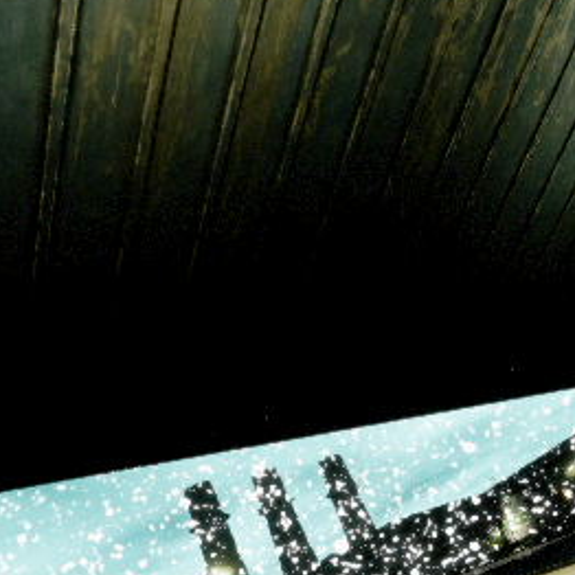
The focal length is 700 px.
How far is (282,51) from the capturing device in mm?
4459

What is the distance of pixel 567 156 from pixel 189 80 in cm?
372

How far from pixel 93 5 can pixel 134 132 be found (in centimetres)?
66

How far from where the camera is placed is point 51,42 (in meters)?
3.86

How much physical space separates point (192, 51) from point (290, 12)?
2.08 ft

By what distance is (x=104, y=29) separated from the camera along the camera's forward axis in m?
3.94

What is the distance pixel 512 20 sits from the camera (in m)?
5.20

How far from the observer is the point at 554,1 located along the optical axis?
5.31 m

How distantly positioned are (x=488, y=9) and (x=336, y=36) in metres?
1.25

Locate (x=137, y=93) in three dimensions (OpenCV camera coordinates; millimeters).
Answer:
(-760, -1009, 4177)

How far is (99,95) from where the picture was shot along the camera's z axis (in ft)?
13.4

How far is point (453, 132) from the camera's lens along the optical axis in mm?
5484

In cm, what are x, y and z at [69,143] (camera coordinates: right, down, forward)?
(-111, -72, 414)

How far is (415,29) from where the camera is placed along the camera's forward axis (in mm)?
4839

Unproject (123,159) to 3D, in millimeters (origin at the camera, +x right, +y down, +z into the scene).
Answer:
(-873, -687, 4329)

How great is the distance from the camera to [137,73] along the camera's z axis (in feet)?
13.5
